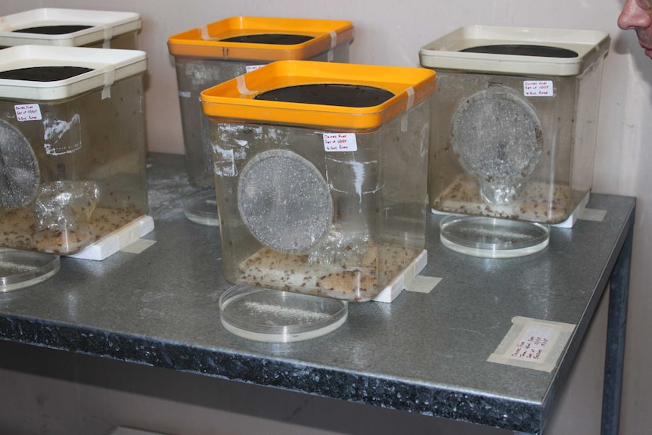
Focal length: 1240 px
Along the viewing direction, how far away is the point at (324, 327)?
Answer:
The depth of the point at (324, 327) is 4.6 ft.
Find the distance between the orange lid near (317, 115) and the white label tape near (532, 343).
Answer:
From the orange lid near (317, 115) to the white label tape near (532, 343) it is 1.1 ft.
Does the white lid near (516, 63) appear closer to the camera than the orange lid near (317, 115) in this picture? Answer yes or no.
Answer:
No.
